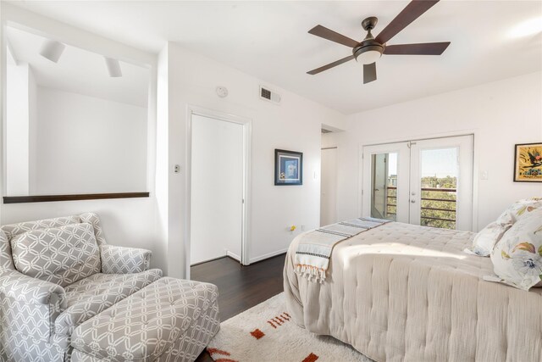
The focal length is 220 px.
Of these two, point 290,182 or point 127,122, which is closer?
point 127,122

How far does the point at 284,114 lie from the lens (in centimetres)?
361

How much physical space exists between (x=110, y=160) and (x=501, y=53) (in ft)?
15.5

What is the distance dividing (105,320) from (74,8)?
98.6 inches

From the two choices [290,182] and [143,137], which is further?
[290,182]

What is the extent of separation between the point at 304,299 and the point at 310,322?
163 mm

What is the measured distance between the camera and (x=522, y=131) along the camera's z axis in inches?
116

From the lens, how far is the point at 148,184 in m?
2.60

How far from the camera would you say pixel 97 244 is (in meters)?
1.93

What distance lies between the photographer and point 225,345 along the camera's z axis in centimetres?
162

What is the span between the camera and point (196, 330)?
4.79 feet

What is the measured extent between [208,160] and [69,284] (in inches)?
88.1

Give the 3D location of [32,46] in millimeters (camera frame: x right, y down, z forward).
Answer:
(-2284, -1290, 2078)

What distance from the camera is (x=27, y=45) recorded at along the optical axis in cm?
205

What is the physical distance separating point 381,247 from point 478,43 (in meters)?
2.45

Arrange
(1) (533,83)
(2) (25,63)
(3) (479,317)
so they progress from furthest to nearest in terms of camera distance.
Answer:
(1) (533,83) → (2) (25,63) → (3) (479,317)

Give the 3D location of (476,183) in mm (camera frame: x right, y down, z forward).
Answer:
(3125, 39, 3301)

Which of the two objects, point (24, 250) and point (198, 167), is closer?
point (24, 250)

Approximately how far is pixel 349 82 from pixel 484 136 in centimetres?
218

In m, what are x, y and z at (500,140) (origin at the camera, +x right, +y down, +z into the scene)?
(3.30, -0.58, 3.12)

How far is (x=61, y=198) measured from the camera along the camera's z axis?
6.51 ft

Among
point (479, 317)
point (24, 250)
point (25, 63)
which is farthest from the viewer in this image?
point (25, 63)

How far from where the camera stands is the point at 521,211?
1.52m
